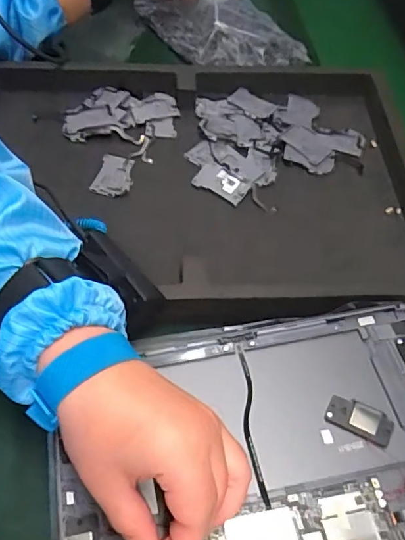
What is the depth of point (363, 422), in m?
0.305
